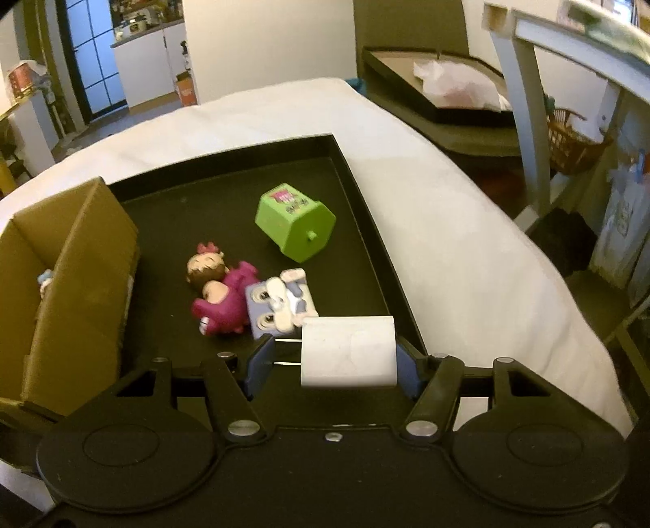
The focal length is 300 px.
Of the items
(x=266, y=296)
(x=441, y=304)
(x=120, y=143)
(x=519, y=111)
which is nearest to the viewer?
(x=266, y=296)

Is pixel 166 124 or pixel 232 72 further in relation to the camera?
pixel 232 72

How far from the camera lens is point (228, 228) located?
0.280 meters

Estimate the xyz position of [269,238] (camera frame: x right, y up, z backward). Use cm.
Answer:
(-5.9, 2.7, -27.1)

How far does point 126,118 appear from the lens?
1926 mm

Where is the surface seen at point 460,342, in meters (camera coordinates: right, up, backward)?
(0.090, -0.054, -0.201)

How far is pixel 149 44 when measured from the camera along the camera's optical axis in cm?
158.9

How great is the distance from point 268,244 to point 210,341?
101 mm

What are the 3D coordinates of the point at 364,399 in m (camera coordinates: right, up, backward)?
(0.019, -0.085, -0.182)

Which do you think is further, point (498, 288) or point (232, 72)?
point (232, 72)

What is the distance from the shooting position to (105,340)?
16.0 cm

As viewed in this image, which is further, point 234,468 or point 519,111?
point 519,111

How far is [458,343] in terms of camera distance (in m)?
0.201

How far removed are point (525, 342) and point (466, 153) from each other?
0.351m

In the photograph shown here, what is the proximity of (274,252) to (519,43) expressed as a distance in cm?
35.4

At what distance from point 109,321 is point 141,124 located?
1.960 ft

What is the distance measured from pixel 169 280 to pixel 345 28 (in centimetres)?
161.4

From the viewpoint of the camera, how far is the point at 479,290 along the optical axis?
22.8 centimetres

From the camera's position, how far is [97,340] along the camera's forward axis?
152 mm

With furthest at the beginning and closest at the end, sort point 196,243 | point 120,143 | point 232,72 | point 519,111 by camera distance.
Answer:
point 232,72
point 120,143
point 519,111
point 196,243

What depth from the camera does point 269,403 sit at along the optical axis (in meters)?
0.181

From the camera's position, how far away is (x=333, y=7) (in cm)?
111.0

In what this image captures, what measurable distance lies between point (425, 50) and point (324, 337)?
86.2 centimetres
